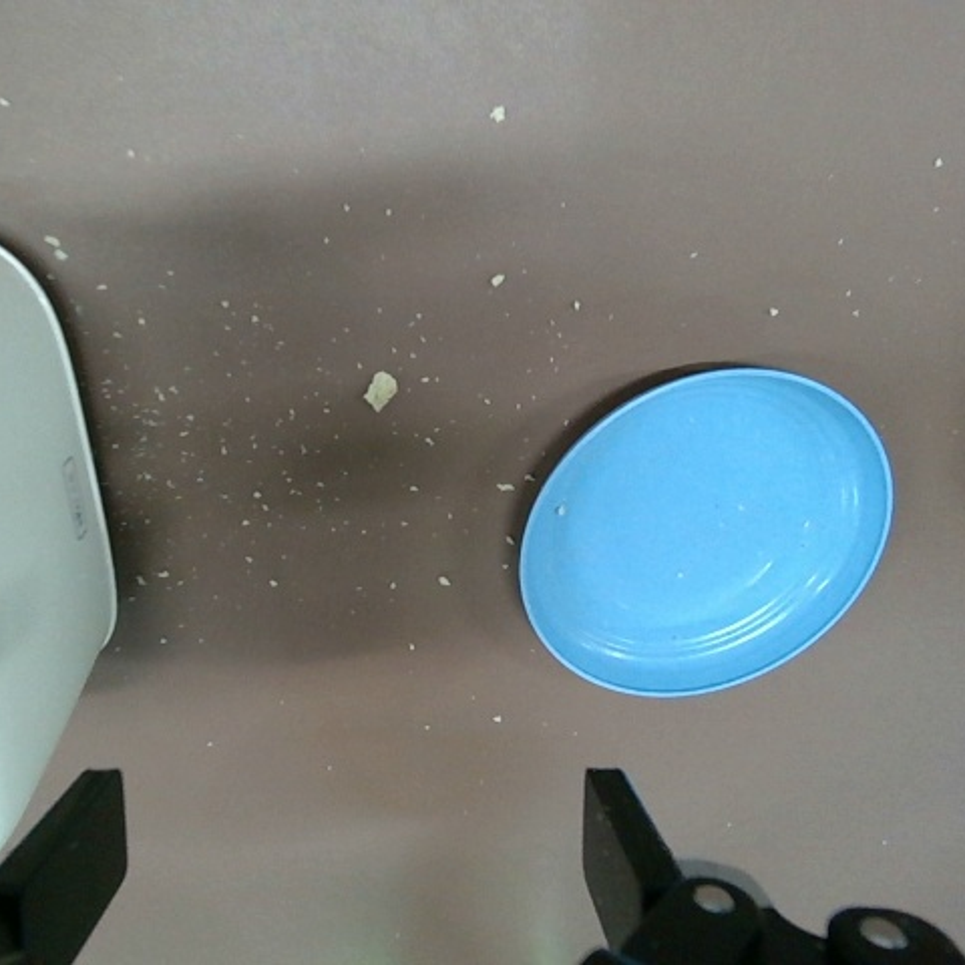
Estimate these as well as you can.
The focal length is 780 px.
### Does the plate measure less than 40 centimeters from side to side? Return a boolean.
true

